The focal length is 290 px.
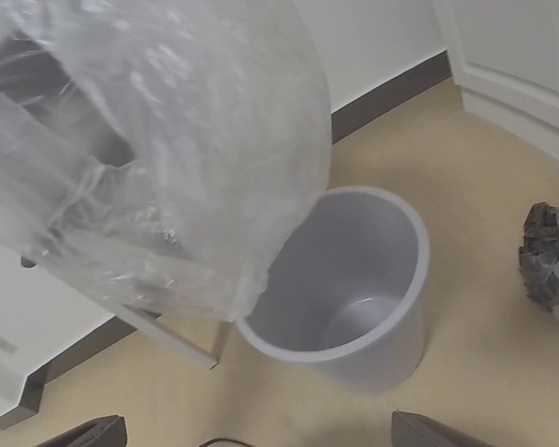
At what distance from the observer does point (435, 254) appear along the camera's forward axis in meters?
0.507

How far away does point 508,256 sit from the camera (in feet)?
1.404

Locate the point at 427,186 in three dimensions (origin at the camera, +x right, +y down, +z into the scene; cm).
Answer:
(33.5, -9.0, 62.8)

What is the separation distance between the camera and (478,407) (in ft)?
0.997

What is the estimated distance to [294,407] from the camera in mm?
433

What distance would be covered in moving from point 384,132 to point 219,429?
0.886 m

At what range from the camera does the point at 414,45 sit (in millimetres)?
819

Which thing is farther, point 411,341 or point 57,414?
point 57,414

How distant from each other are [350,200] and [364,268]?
13.5 centimetres

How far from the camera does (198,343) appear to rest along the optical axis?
2.118 feet

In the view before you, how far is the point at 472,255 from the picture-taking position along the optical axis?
467 mm

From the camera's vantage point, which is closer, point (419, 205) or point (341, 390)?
point (341, 390)

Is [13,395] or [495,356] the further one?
[13,395]

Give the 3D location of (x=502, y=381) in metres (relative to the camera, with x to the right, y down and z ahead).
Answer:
(0.319, 0.204, 0.310)

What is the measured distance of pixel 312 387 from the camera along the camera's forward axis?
0.445m

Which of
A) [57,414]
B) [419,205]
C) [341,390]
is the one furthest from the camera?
[57,414]

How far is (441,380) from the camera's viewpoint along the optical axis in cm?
35.6

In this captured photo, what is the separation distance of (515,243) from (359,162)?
468 millimetres

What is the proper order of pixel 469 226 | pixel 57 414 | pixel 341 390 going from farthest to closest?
pixel 57 414
pixel 469 226
pixel 341 390

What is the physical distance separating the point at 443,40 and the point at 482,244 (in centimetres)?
74.4

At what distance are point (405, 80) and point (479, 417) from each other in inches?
36.68

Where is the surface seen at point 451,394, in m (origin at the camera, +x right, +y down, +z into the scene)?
(0.253, 0.231, 0.335)

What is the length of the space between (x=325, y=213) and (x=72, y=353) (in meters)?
1.030
